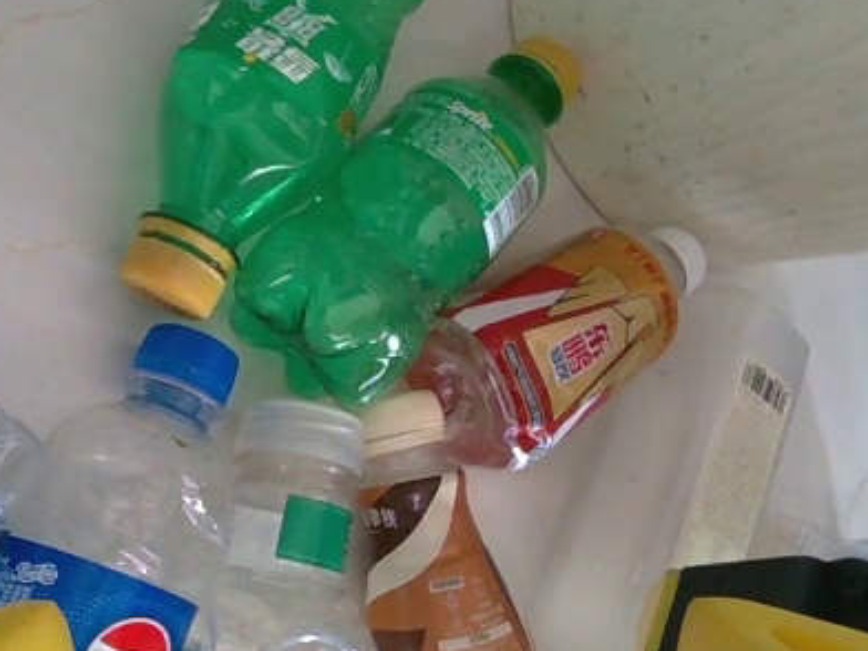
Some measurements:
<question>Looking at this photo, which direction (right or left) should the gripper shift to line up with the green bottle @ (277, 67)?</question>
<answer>left</answer>
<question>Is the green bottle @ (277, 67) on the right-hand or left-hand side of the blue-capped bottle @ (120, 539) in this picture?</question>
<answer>right</answer>
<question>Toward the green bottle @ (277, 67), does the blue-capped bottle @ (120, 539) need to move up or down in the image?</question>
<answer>up</answer>
